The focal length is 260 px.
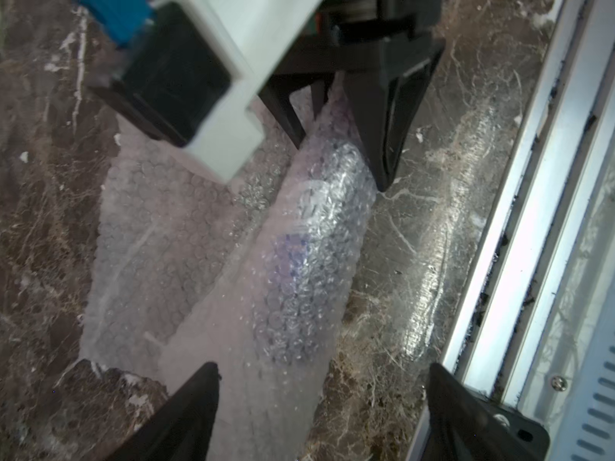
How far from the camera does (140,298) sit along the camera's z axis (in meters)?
0.236

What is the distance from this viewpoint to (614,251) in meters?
0.170

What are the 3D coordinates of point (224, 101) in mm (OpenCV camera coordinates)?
(-27, -39, 86)

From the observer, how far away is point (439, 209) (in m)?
0.195

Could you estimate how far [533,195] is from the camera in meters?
0.184

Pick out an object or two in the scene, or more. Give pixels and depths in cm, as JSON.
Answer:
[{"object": "metal rail", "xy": [519, 240], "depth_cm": 18.4}]

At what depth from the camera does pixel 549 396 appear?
6.85 inches

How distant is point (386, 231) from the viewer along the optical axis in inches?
7.93

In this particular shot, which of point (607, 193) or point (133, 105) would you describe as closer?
point (133, 105)

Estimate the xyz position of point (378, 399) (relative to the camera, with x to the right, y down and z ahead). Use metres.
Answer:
(0.055, 0.123, 0.198)

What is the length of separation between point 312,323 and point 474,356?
135mm

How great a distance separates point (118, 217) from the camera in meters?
0.243

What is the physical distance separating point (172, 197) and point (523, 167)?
286 mm

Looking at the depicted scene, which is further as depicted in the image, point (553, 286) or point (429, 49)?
point (553, 286)

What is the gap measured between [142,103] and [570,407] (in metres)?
0.291

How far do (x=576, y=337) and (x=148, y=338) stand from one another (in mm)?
334

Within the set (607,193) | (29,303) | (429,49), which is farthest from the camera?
(29,303)

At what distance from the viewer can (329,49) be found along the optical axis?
4.35 inches
